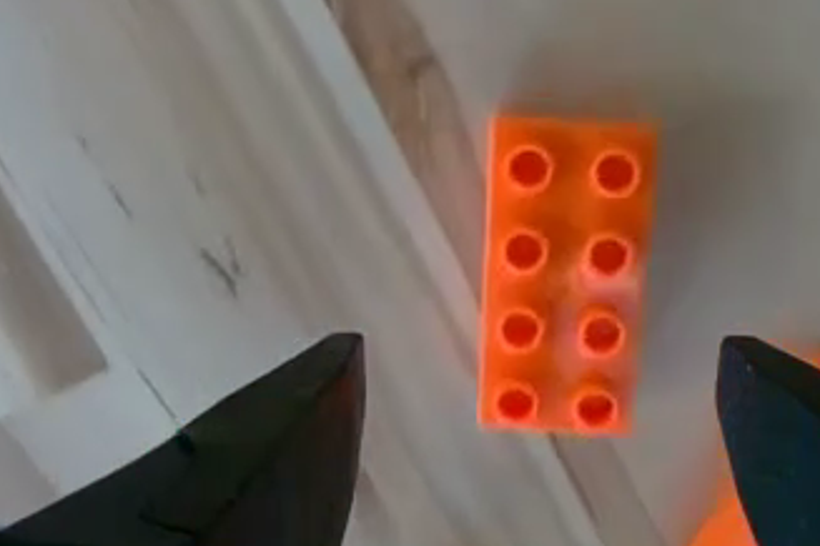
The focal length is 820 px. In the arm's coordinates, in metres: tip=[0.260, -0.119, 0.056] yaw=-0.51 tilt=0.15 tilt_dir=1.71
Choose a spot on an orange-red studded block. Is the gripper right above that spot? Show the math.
Orange-red studded block: at (567, 166)
Where the gripper would land: (558, 274)
Offset right in the image ~ 0.001 m
Offset up in the image ~ 0.020 m
Image right, in the arm's axes = (cos(yaw), sin(yaw)) = (cos(-0.51), sin(-0.51)) = (0.873, -0.488)
Image up, in the arm's axes = (-sin(yaw), cos(yaw)) = (0.488, 0.873)
Move = offset right * image right + offset up * image up = 0.001 * (0.873, -0.488) + 0.020 * (0.488, 0.873) = (0.011, 0.017) m
Goal = tip + move = (0.260, -0.119) + (0.011, 0.017) = (0.271, -0.102) m
Length of the move = sqrt(0.011**2 + 0.017**2) = 0.02025 m
Lined up (within 0.02 m)? 0.02025 >= 0.02, so no
